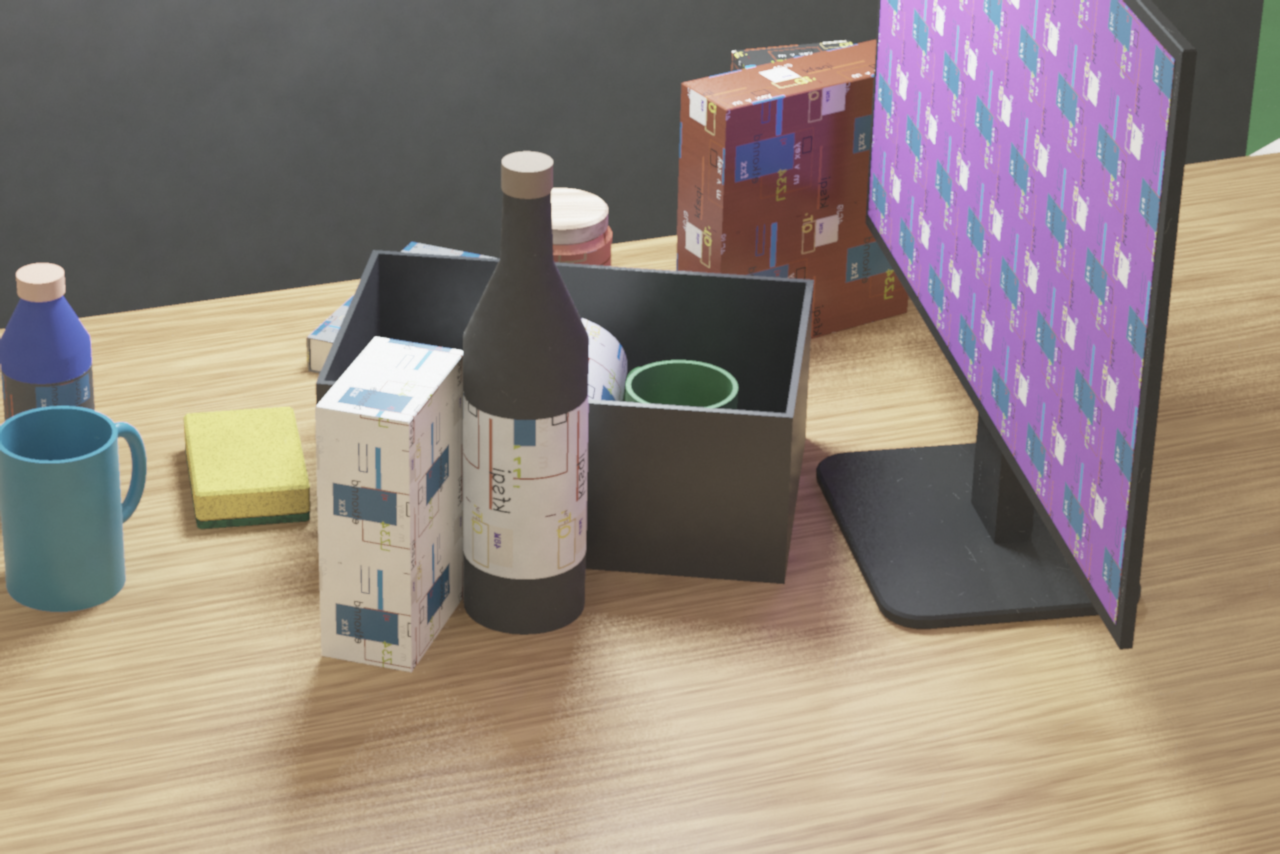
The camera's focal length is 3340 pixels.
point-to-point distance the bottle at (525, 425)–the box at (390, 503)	0.09 meters.
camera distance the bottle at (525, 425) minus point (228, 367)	-0.38 meters.
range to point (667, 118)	2.88 meters.
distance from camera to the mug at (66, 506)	2.04 meters.
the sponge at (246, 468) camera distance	2.18 meters.
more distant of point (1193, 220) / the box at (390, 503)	Point (1193, 220).
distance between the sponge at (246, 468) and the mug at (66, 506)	0.17 meters.
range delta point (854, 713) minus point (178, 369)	-0.38 meters.
